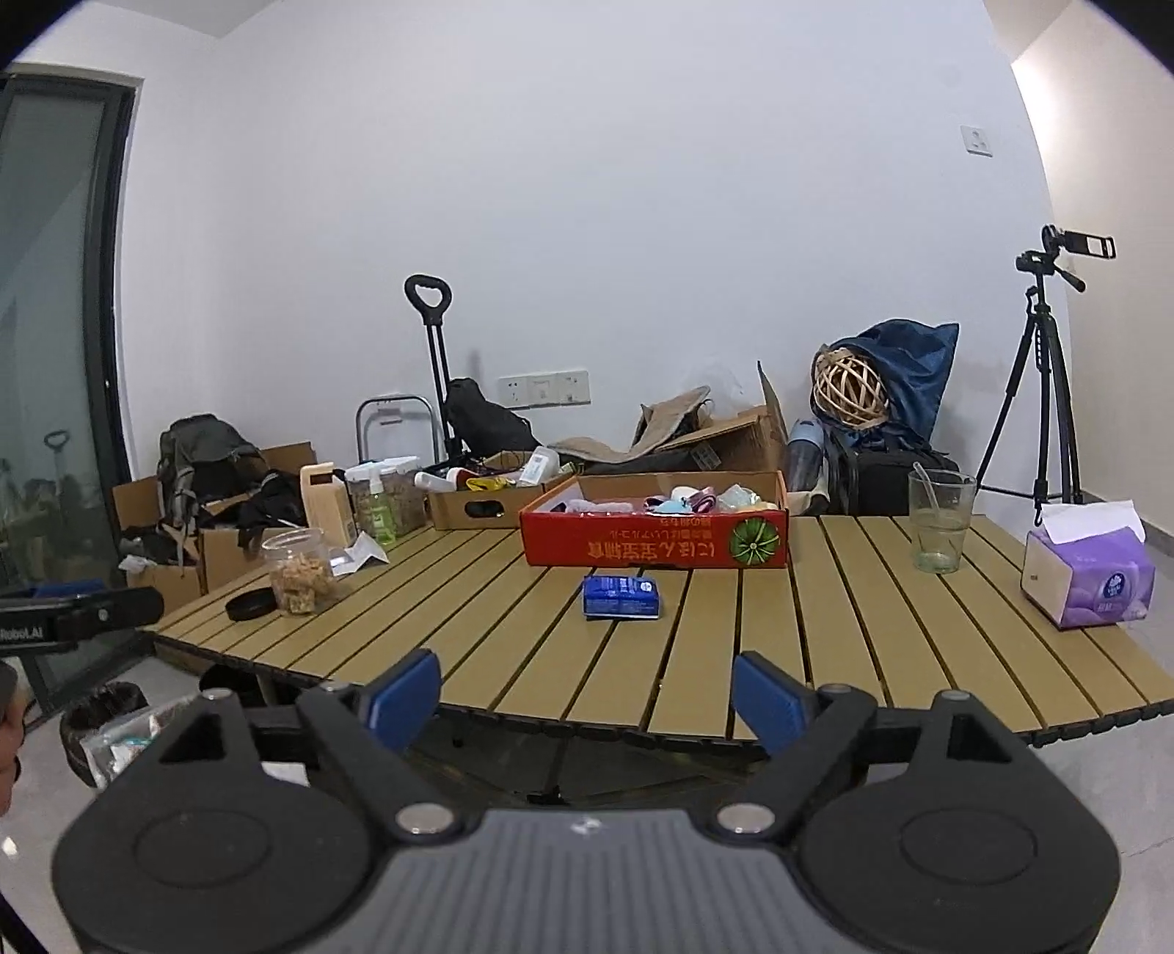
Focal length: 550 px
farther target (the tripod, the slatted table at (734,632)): tripod
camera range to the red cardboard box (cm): 63.1
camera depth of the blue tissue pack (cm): 51.7
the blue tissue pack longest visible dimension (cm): 7.6
